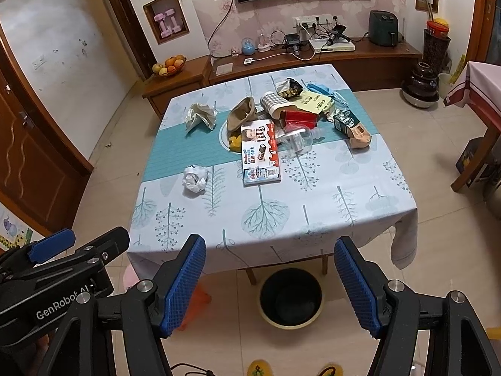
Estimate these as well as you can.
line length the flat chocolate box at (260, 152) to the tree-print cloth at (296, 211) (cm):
17
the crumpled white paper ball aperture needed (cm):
6
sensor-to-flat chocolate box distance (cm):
54
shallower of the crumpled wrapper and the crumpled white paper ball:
crumpled white paper ball
